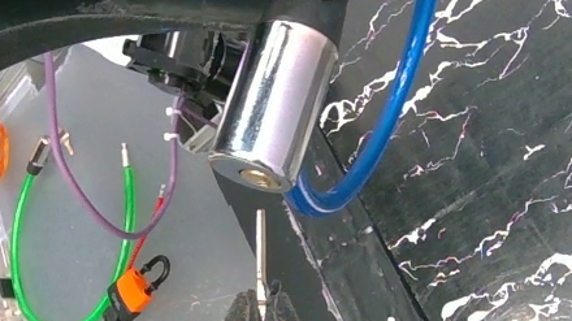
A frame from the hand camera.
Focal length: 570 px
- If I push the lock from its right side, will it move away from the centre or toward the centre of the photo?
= away from the centre
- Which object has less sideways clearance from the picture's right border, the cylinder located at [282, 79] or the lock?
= the cylinder
